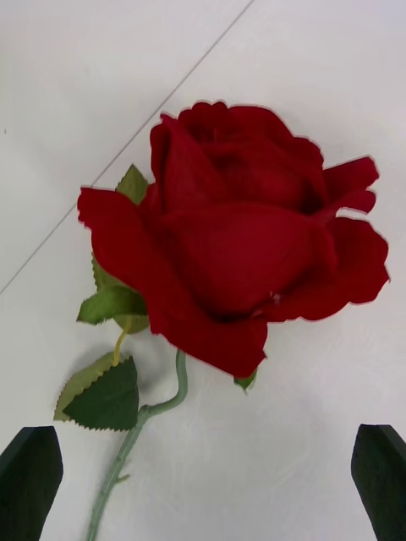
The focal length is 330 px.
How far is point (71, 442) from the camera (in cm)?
19.2
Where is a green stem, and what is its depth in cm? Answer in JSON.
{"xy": [113, 476], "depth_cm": 19.2}
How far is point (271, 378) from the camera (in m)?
0.162
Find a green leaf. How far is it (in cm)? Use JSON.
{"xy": [114, 399], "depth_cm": 11.9}
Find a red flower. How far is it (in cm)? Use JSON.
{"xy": [232, 224], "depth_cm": 7.4}
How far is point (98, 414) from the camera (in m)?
0.114
